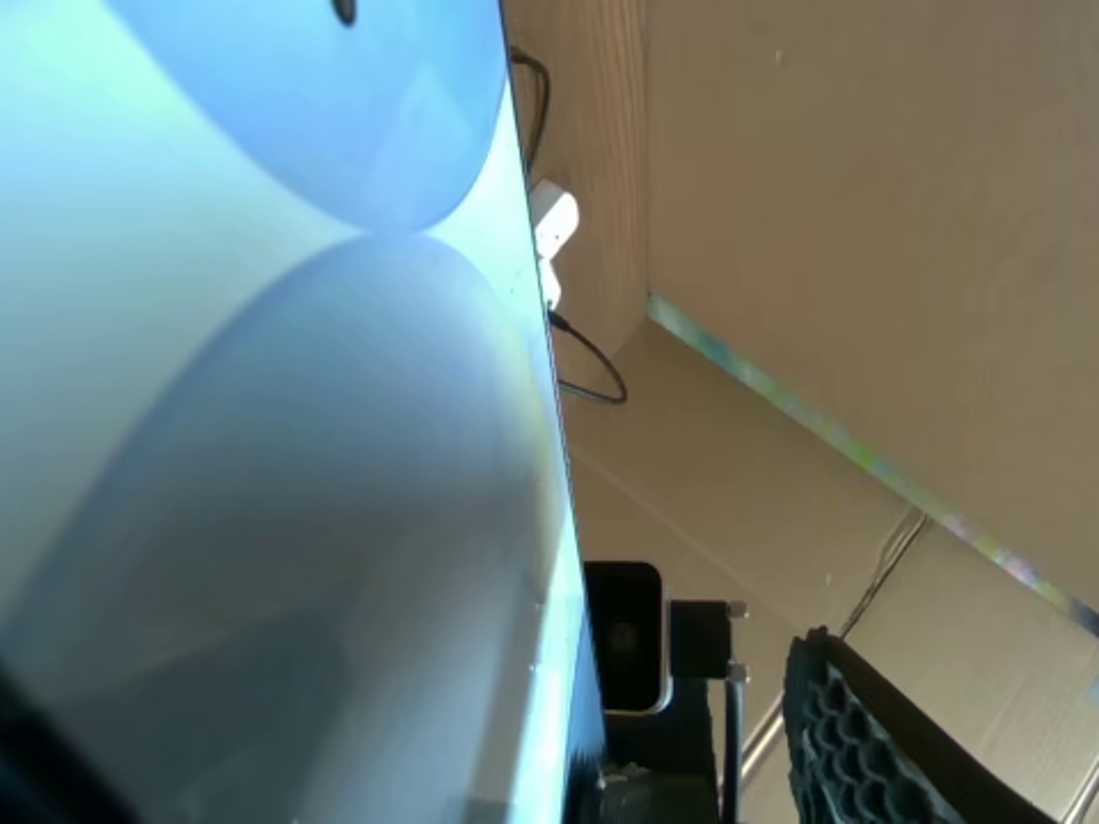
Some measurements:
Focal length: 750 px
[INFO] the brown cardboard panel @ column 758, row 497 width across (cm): 21.2
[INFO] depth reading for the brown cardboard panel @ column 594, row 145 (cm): 60.2
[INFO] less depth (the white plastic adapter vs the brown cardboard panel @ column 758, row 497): white plastic adapter
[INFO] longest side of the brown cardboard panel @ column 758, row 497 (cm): 38.0
